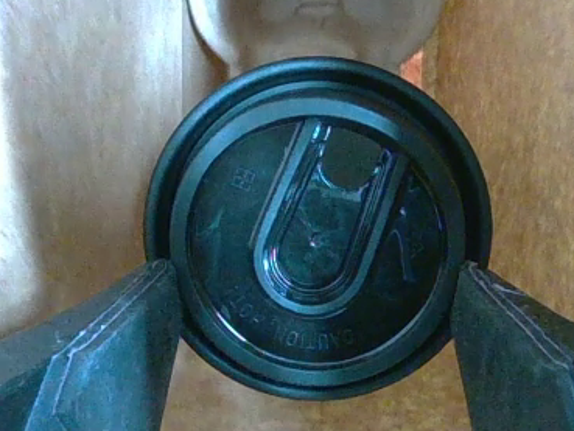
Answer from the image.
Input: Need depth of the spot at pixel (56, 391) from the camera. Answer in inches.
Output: 2.8
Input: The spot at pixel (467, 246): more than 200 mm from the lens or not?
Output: no
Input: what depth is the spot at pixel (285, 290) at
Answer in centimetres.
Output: 13.5
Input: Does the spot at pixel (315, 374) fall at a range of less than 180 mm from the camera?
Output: yes
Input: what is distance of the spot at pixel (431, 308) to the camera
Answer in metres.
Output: 0.123
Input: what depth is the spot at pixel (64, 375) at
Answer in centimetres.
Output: 8.1
